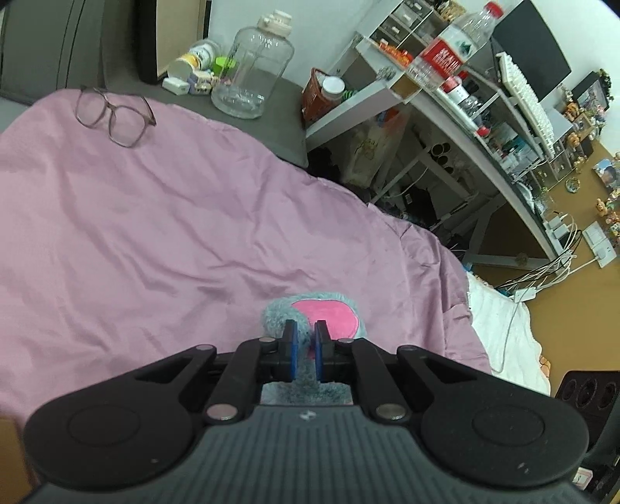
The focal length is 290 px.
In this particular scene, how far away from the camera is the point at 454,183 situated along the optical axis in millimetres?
826

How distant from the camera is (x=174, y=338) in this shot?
227mm

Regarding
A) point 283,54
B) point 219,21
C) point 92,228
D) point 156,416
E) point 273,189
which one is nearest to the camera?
point 156,416

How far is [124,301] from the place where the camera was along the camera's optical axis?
21.6 centimetres

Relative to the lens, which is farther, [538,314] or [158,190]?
[538,314]

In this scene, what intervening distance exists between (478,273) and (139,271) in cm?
124.0

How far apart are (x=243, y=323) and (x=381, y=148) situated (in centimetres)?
66.8

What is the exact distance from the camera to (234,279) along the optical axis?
0.945ft

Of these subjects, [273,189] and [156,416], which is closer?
[156,416]

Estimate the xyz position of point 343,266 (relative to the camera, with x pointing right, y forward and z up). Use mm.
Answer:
(49, 382, -11)

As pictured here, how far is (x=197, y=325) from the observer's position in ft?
0.803

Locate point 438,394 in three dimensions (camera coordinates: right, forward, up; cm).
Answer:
(3.3, 6.2, -3.5)

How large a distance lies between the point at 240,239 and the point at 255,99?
1.119ft

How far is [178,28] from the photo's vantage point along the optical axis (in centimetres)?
44.9

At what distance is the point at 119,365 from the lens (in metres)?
0.187

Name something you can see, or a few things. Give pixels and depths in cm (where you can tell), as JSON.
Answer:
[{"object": "cluttered white desk", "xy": [446, 116], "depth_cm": 40.5}, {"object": "clear water jug", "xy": [252, 66]}, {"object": "pink bed cover", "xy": [155, 233], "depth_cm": 26.3}]

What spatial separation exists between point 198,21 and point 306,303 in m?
0.813

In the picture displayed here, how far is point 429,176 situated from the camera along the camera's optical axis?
1022mm
